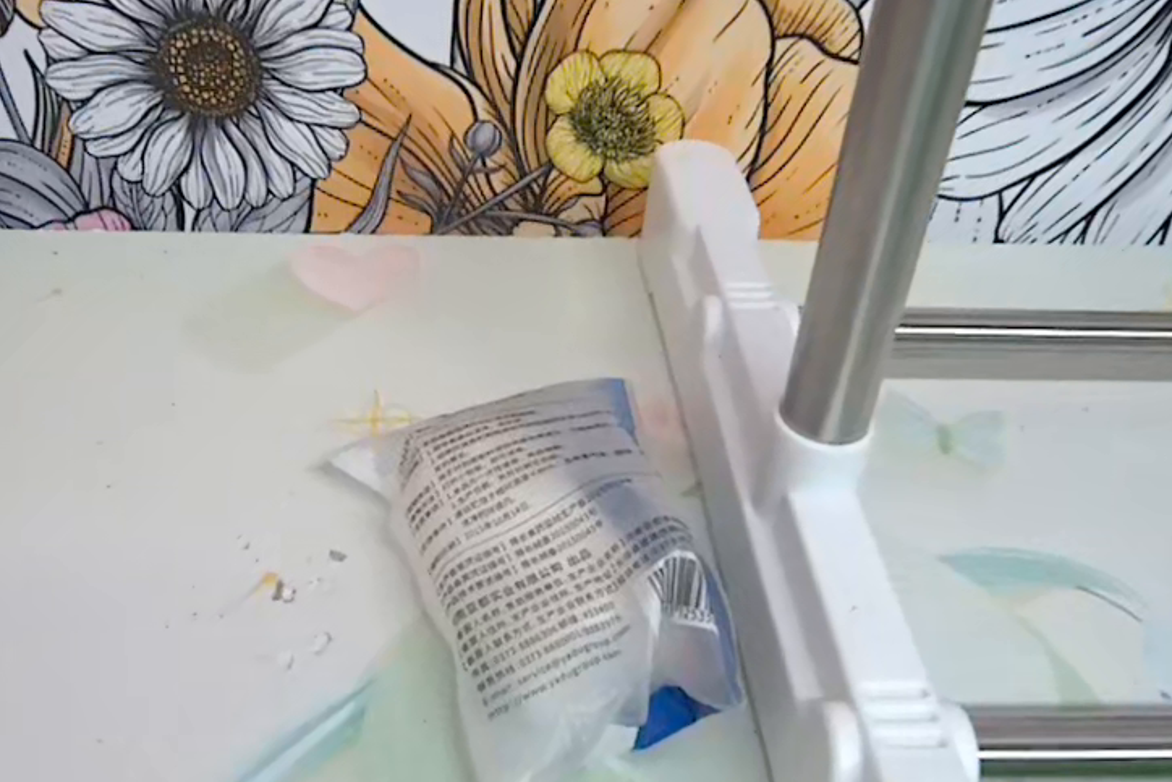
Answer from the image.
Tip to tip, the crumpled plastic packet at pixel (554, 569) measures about 103 millimetres.
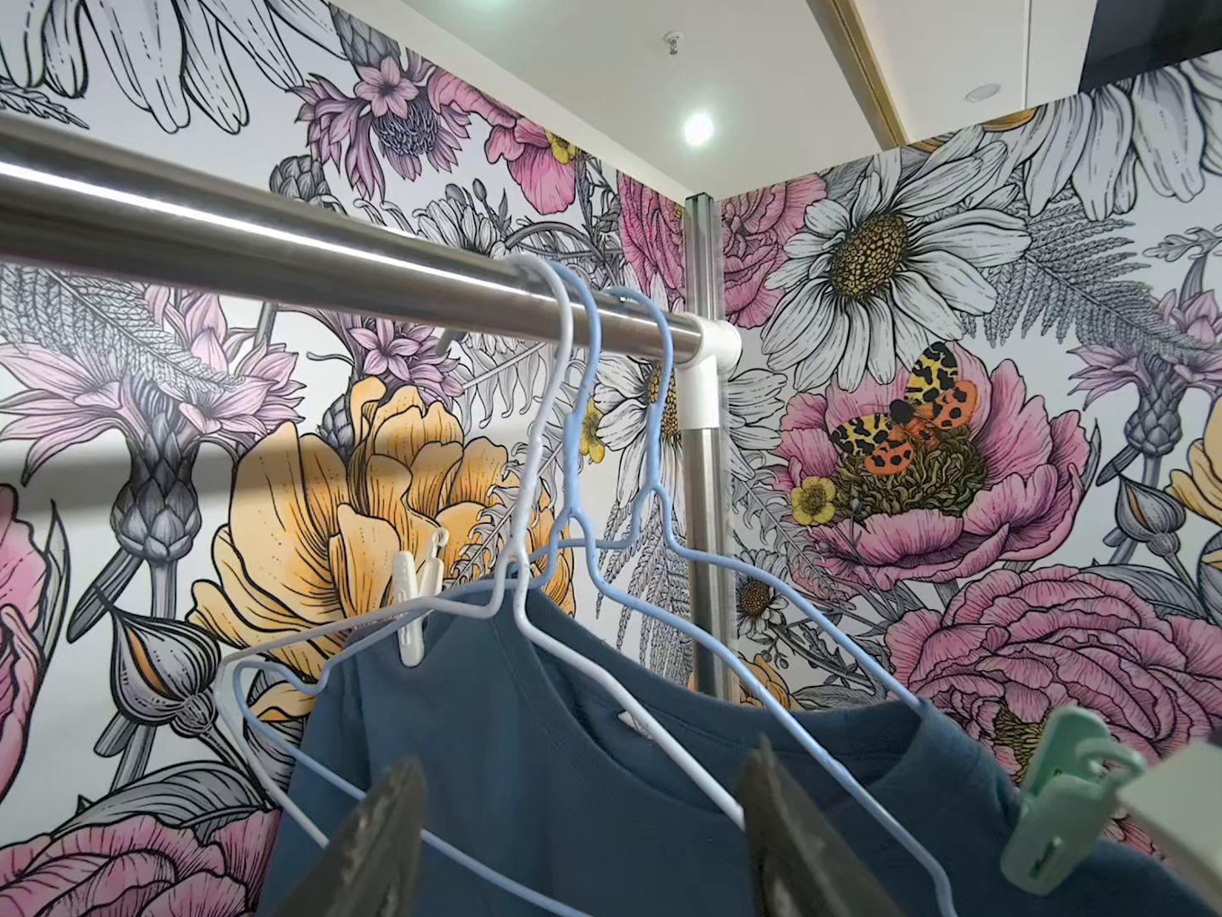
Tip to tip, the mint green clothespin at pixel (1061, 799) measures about 52 millimetres.
